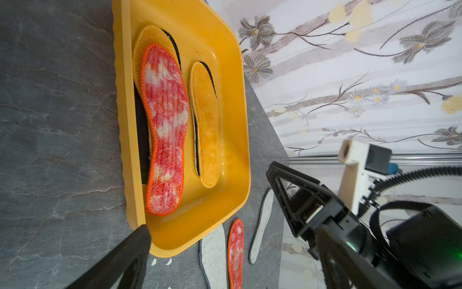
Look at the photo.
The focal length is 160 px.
To drag the red-orange insole near (164, 95) across to the red mottled insole near (236, 234), does it go up or down in the image?

Down

Say left or right: where is the red-orange insole near (164, 95) relative to the gripper in the picture?

Left

Taking the red-orange insole near (164, 95) as the fixed target, in which direction, right or left, must the red mottled insole near (236, 234) travel within the frame?

Left

